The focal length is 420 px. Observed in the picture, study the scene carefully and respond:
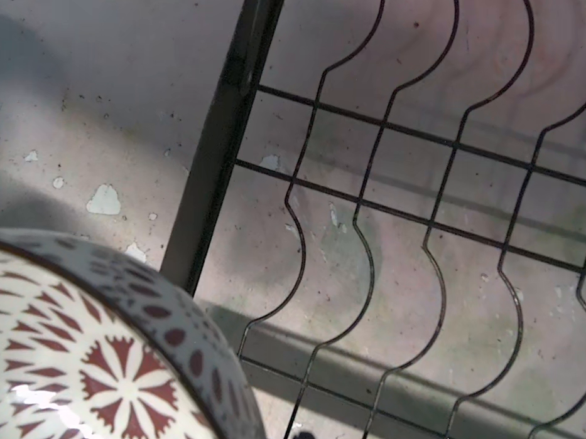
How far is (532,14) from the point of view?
0.716ft

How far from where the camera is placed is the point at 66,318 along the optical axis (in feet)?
0.371

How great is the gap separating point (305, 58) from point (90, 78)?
13.2cm

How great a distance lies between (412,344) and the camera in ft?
0.752

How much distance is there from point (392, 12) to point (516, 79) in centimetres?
7.0

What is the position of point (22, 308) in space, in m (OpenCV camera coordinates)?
(-0.072, 0.022, 0.108)

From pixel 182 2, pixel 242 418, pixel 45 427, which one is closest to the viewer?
pixel 242 418

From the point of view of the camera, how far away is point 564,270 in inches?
8.69

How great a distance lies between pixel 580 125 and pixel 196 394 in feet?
0.747

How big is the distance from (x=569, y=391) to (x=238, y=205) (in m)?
0.188

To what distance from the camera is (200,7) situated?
24.4 cm

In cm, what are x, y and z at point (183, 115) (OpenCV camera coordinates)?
(-6.5, -5.7, 24.4)

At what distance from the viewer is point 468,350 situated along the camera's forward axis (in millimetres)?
226

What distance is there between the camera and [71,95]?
0.249m

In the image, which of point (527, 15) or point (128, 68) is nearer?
point (527, 15)

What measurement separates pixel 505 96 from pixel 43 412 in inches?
9.21

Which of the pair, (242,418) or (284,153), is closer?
(242,418)

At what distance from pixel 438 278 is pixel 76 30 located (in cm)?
25.1

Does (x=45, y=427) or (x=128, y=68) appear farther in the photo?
(x=128, y=68)

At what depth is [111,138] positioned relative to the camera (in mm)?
247

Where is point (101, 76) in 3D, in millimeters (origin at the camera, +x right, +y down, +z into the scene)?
(-118, -82, 248)

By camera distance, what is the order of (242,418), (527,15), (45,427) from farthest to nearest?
(527,15) → (45,427) → (242,418)

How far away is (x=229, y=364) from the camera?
0.265 ft
